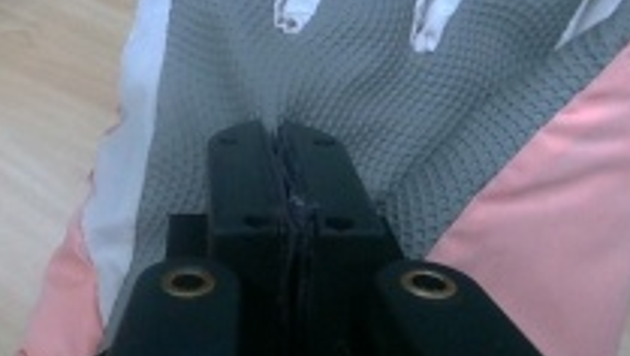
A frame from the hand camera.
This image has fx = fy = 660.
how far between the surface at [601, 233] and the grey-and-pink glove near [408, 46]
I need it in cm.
5 cm
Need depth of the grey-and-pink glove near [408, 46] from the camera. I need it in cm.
15 cm
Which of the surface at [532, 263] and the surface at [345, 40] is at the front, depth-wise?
the surface at [532, 263]
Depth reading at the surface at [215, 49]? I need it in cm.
14 cm
